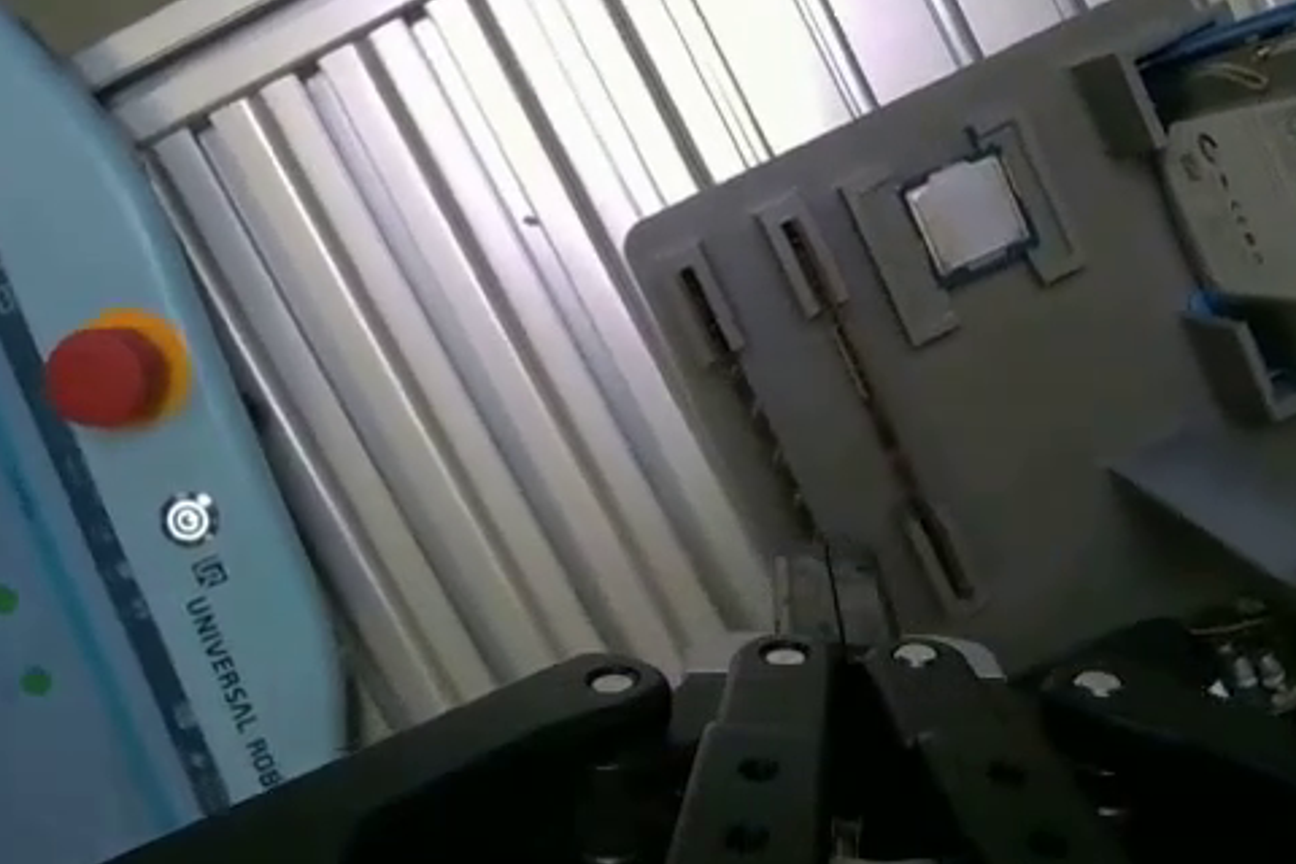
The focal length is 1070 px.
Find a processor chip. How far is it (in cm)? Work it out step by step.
Location: (967, 220)
Opposite edges: (947, 169), (989, 263)
Size in pixels = √((989 - 947)² + (263 - 169)²) = 103 px
Real size ≈ 3.3 cm
Distance from the camera = focal length · real size / size in pixels = 1070 · 3.3 / 103 = 34.3 cm
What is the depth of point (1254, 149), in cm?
29.2
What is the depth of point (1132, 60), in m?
0.318
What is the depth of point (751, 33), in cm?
35.5
